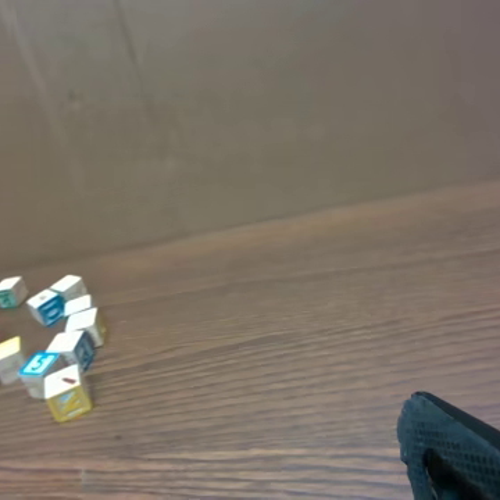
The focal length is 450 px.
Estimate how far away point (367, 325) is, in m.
0.38
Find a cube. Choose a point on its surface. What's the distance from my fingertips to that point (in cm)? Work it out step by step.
Where the fingertips would meet: pixel (183, 413), depth ≈ 9.5 cm
Cube: pixel (70, 403), depth ≈ 37.6 cm
Ahead = object depth - fingertip depth = 37.6 - 9.5 = 28.1 cm
Right of the fingertips ≈ -9.6 cm
Down from the fingertips ≈ 9.5 cm
Distance = √(ahead² + right² + down²) = √(28.1² + (-9.6)² + 9.5²) = 31.2 cm
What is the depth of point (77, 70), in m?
0.58
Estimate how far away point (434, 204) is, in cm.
52.9
